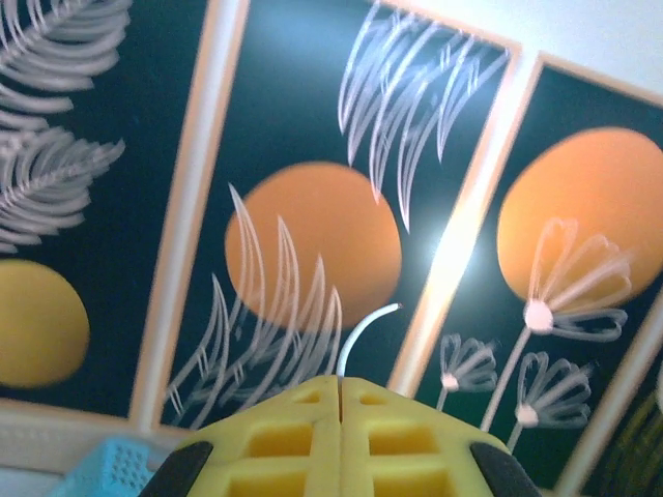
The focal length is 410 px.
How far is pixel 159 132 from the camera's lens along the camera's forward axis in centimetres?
47.3

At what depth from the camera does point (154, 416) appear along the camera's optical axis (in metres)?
0.580

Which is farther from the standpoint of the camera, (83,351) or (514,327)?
(514,327)

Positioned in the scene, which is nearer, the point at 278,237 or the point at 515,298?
the point at 278,237

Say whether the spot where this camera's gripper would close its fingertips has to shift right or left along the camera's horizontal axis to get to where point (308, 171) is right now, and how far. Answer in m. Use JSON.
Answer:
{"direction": "left", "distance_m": 0.028}

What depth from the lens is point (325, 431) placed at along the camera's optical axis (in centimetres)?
6.8

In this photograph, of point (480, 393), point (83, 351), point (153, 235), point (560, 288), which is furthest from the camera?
point (480, 393)

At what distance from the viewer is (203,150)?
48.3 centimetres

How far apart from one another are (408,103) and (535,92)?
159 millimetres

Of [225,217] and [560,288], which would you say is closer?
[225,217]

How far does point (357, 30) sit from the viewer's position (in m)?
0.462

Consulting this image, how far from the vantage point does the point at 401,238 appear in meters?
0.537

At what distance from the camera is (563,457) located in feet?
2.203

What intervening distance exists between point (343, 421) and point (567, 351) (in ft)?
2.163

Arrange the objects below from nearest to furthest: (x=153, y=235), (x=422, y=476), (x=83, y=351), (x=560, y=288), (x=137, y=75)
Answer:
(x=422, y=476) < (x=137, y=75) < (x=153, y=235) < (x=83, y=351) < (x=560, y=288)

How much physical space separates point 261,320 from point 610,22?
1.856ft

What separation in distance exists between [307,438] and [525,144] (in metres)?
0.539

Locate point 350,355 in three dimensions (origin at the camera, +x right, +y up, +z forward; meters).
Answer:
(0.030, -0.148, 0.580)

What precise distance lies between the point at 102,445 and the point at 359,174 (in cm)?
50.9

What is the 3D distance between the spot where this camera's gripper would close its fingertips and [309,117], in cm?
43.5

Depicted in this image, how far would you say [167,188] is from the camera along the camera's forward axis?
1.615 feet

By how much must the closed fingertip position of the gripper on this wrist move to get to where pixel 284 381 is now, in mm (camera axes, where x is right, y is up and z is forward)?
(-66, -152, 488)

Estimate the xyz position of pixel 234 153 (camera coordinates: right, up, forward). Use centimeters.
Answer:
(-11.3, 11.6, 48.8)

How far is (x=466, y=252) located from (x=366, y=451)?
1.713 ft

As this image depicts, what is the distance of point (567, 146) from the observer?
522mm

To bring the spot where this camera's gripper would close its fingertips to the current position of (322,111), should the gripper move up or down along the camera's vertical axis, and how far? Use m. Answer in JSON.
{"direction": "up", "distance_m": 0.199}

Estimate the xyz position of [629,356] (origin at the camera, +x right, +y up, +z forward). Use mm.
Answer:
(463, -163, 626)
